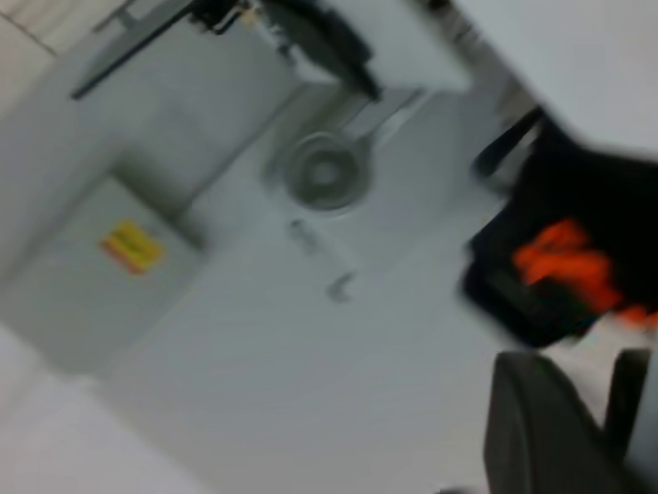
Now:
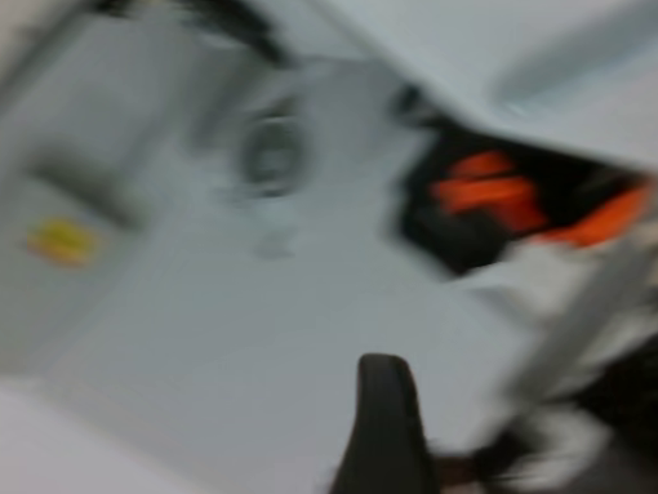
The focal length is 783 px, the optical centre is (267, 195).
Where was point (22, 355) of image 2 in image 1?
[76, 357]
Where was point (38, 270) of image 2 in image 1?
[106, 276]
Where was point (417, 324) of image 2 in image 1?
[474, 399]
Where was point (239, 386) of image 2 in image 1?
[282, 429]
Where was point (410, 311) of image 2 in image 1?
[470, 385]
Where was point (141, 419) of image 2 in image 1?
[179, 445]
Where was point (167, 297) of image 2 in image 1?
[225, 325]
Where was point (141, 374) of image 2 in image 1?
[187, 399]
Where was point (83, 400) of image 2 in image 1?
[126, 414]
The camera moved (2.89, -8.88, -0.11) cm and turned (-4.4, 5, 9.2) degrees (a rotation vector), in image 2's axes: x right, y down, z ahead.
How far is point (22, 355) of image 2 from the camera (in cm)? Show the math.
Match in image 1: (76, 357)
Lens distortion: small
Without the rotation = (76, 357) rotated by (4.4, -5, -9.2) degrees = (30, 333)
Disparity in y = 333 − 355 = -22 px
Pixels from centre = 333 − 195 = 138 px
Depth = (focal length × move down − pixels from centre × move ahead) / disparity = (783 × (-8.88) − 138 × (-0.11)) / (-22) = (-6953.04 − (-15.18)) / (-22) = -6937.86 / (-22) = 315.4 cm
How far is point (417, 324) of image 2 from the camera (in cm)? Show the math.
Match in image 1: (474, 399)
Lens distortion: small
Without the rotation = (474, 399) rotated by (4.4, -5, -9.2) degrees = (424, 304)
Disparity in y = 304 − 324 = -20 px
Pixels from centre = 304 − 195 = 109 px
Depth = (focal length × move down − pixels from centre × move ahead) / disparity = (783 × (-8.88) − 109 × (-0.11)) / (-20) = (-6953.04 − (-11.99)) / (-20) = -6941.05 / (-20) = 347.1 cm
